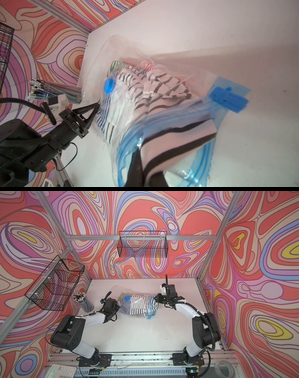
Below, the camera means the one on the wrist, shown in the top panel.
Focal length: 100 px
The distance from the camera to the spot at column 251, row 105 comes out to 15.4 cm.
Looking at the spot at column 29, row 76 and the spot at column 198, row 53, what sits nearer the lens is the spot at column 198, row 53.
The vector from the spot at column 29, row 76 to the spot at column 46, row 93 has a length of 19.0 cm.
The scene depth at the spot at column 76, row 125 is 29.5 cm.
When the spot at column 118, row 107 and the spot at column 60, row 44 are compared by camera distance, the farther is the spot at column 60, row 44.
